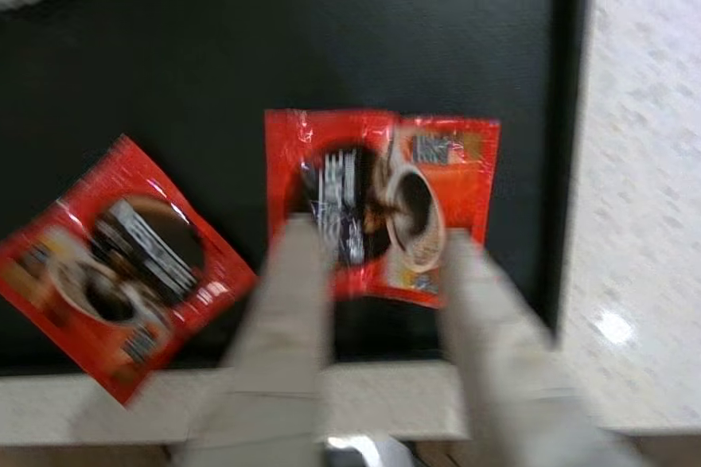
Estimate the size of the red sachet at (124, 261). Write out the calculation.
True size ≈ 6.2 cm
Edges: (46, 333), (188, 204)
Size in the image = sqrt((188 - 46)^2 + (333 - 204)^2) = 192 px
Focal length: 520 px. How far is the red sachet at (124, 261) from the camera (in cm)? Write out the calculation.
Depth = focal length * true size / size in the image = 520 * 6.2 / 192 = 16.8 cm
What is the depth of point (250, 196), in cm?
17.7
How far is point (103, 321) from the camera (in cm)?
17.1
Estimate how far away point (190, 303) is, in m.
0.18
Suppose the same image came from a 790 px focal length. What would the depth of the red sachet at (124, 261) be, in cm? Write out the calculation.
Depth = focal length * true size / size in the image = 790 * 6.2 / 192 = 25.5 cm
